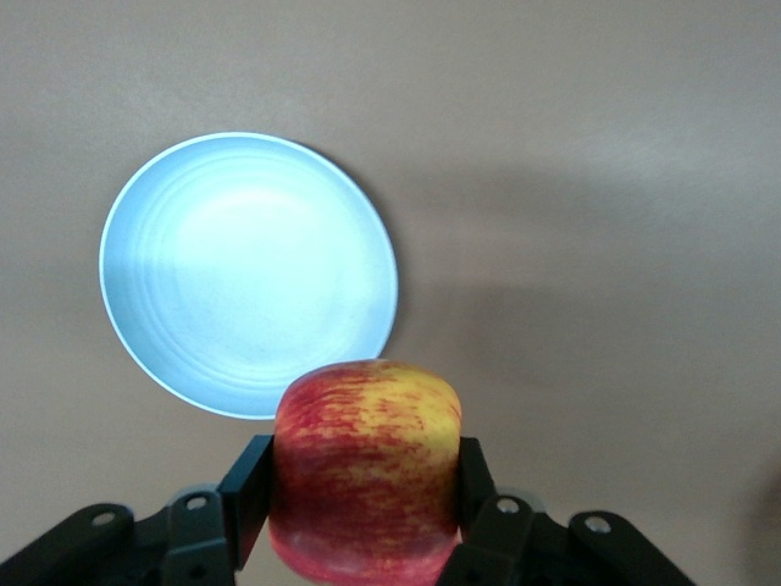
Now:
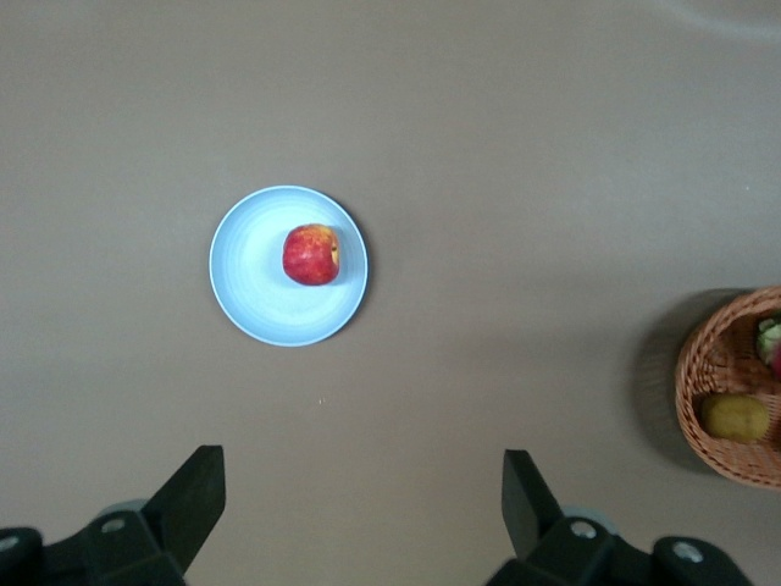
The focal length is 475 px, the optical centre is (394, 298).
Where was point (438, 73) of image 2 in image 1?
out of view
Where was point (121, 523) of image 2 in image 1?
on the gripper
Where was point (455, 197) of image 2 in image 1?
[563, 201]
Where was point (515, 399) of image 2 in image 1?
hidden
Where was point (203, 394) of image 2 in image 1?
[84, 458]
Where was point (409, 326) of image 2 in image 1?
hidden
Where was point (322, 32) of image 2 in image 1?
out of view
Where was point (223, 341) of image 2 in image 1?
[123, 382]
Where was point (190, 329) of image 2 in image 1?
[65, 355]
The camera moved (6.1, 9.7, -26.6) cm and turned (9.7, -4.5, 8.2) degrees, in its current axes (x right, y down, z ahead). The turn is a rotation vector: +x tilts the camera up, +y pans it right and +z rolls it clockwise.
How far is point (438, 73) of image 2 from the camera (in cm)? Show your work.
Match in image 1: out of view, so can't triangulate
Depth by eye ≈ 58.1 cm
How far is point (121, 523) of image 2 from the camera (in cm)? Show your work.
Match in image 1: it moves with the camera, so can't triangulate
Depth by eye ≈ 10.4 cm
